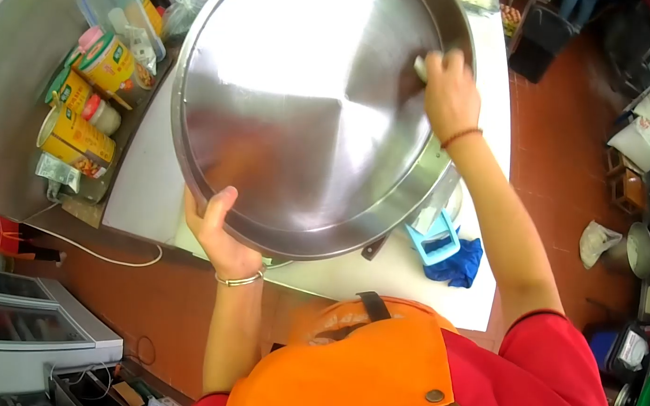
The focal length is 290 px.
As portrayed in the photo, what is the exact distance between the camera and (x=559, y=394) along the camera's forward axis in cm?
13.6

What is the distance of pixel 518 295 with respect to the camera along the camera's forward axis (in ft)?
0.961

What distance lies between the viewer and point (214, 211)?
0.890 ft

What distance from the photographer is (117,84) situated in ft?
1.503

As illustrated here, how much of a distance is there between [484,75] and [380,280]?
748mm

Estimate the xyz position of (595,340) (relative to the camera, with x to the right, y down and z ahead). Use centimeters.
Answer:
(151.8, 75.1, 92.8)

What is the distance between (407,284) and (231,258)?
46.2 centimetres

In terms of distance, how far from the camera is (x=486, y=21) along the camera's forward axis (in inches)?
33.78

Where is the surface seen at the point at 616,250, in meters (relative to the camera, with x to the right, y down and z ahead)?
(1.784, 0.246, 1.062)

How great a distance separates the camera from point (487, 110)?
2.456 feet

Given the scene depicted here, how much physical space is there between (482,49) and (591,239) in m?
1.292

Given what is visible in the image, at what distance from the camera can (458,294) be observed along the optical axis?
1.962ft

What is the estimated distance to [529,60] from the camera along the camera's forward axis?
58.61 inches

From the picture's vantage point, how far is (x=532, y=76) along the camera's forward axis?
61.64 inches

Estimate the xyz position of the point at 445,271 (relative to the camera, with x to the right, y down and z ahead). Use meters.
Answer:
(0.277, 0.156, 0.607)
